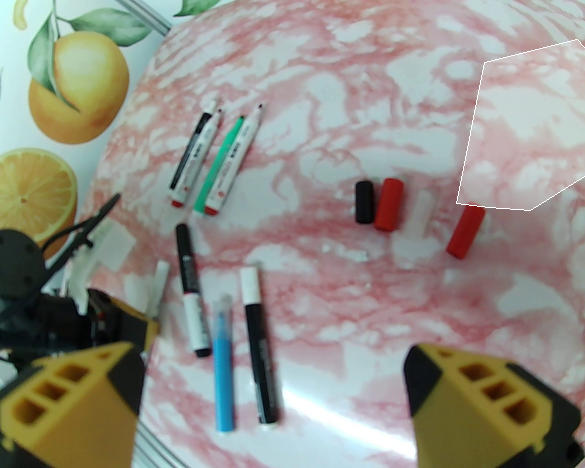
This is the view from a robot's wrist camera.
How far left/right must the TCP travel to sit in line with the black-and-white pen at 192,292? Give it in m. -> Left: 0.083 metres.
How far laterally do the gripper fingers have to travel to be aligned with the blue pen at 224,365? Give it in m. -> Left: 0.047 metres.
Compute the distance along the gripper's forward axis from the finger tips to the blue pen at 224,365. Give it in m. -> 0.101 metres.
